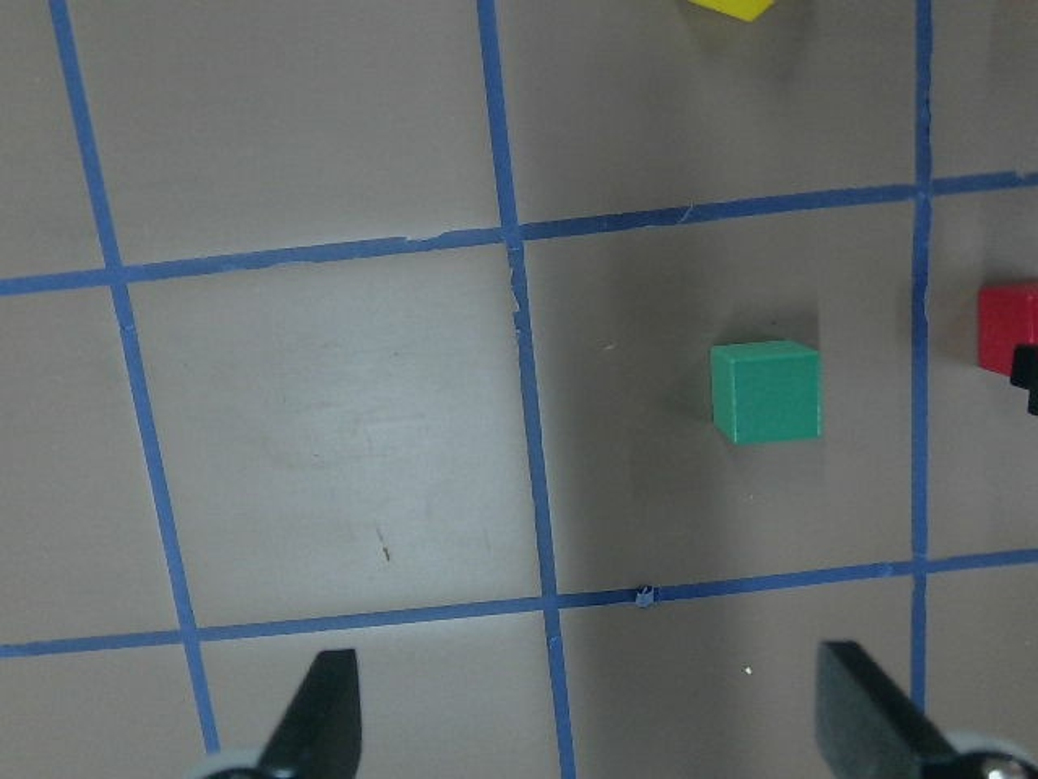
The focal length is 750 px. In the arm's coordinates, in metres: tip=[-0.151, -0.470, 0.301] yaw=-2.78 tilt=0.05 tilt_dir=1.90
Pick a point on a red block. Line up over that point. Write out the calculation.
Red block: at (1007, 309)
Spot straight below the gripper: (547, 403)
Error right in the image ≈ 0.262 m
Error up in the image ≈ 0.055 m
Image right, in the arm's axes = (cos(yaw), sin(yaw)) = (cos(-2.78), sin(-2.78)) = (-0.935, -0.354)
Image up, in the arm's axes = (-sin(yaw), cos(yaw)) = (0.354, -0.935)
Move = error right × image right + error up × image up = 0.262 × (-0.935, -0.354) + 0.055 × (0.354, -0.935) = (-0.226, -0.144) m
Target = tip + move = (-0.151, -0.470) + (-0.226, -0.144) = (-0.377, -0.614) m
Length of the move = √((-0.226)² + (-0.144)²) = 0.268 m
Lined up before the move (within 0.02 m)? 0.268 ≥ 0.02, so no
